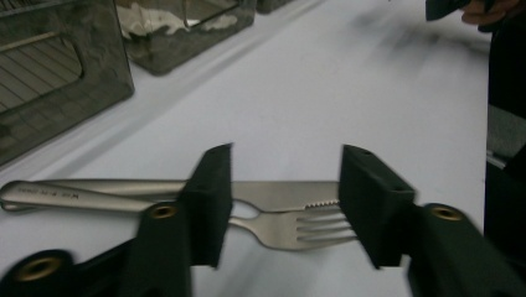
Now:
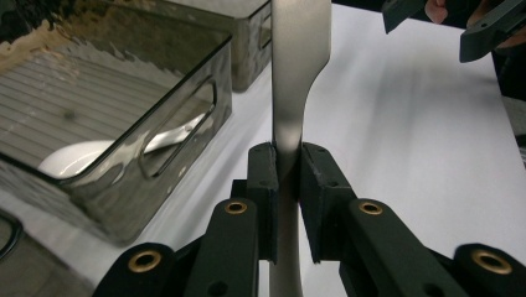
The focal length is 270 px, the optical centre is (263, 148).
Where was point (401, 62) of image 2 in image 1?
[407, 24]
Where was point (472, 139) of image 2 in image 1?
[449, 80]
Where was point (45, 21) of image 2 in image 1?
out of view
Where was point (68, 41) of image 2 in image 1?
out of view
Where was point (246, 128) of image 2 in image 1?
[262, 36]
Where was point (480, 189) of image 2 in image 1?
[442, 108]
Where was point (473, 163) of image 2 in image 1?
[443, 93]
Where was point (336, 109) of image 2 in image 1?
[340, 40]
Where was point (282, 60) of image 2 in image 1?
out of view
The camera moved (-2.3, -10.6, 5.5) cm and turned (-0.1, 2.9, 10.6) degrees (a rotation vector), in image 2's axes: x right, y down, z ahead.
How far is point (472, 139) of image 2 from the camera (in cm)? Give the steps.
Same point in image 1: (449, 80)
Lens distortion: small
Without the rotation = (449, 80) rotated by (0.1, -2.9, -10.6) degrees = (415, 51)
Shift in y = 51 - 139 = -88 px
Pixels from centre = 51 - 148 = -97 px
Depth = (focal length × move down - pixels from centre × move ahead) / shift = (270 × (-10.6) - (-97) × 5.5) / (-88) = (-2862 - (-533.5)) / (-88) = -2328.5 / (-88) = 26.5 cm
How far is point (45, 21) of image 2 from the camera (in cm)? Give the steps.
Same point in image 1: out of view, so can't triangulate
Depth by eye ≈ 30.2 cm
